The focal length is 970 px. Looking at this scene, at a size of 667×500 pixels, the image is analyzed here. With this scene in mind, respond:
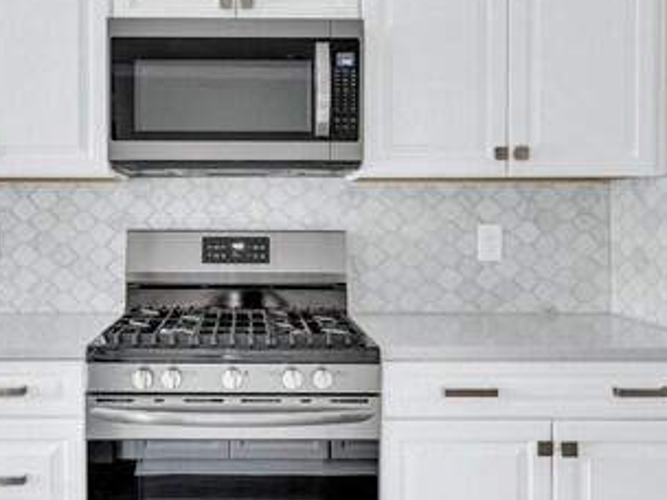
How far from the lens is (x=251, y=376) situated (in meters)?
2.30

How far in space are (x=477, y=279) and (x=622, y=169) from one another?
0.57m

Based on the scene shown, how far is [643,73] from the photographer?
2.80 m

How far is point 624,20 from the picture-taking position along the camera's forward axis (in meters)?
2.80

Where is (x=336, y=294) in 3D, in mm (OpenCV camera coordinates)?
(7, 142, 3053)

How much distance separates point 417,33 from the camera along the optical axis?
2.74 meters

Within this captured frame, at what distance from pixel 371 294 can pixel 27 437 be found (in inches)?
48.7

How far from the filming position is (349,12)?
8.92ft

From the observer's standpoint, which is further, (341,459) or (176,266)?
(176,266)

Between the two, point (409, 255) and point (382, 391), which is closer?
point (382, 391)

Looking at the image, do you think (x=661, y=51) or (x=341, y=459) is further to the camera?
(x=661, y=51)

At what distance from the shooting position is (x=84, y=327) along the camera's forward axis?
105 inches

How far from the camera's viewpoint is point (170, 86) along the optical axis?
8.69 ft

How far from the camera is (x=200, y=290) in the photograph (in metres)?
3.00

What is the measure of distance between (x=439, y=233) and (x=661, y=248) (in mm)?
643

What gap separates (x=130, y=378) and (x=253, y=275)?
81cm

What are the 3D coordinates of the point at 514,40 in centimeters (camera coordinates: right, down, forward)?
(48, -57, 277)

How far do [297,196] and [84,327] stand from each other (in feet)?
2.65

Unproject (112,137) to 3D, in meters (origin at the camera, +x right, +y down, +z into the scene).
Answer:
(-0.60, -0.31, 2.63)

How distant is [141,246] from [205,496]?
977 millimetres

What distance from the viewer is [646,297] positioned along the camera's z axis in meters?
2.97
